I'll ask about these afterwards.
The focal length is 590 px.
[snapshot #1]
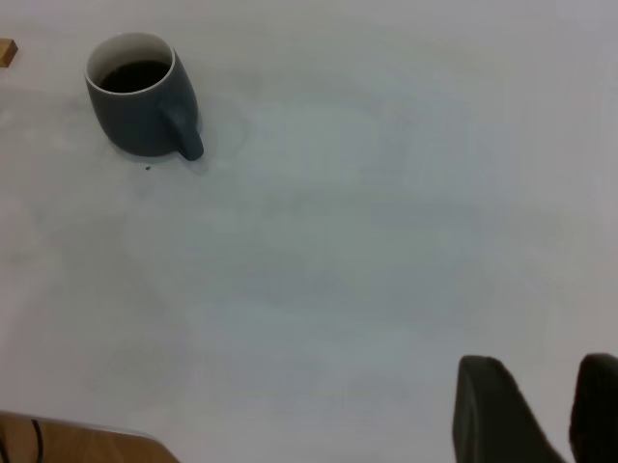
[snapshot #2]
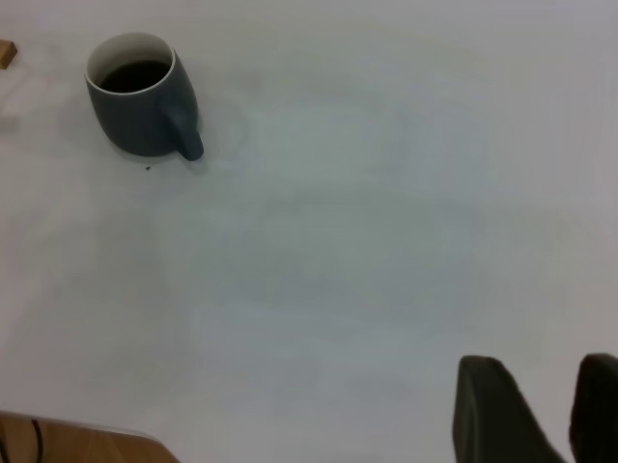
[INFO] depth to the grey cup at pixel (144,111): 535 millimeters.
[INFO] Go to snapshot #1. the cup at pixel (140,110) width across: 91 millimeters.
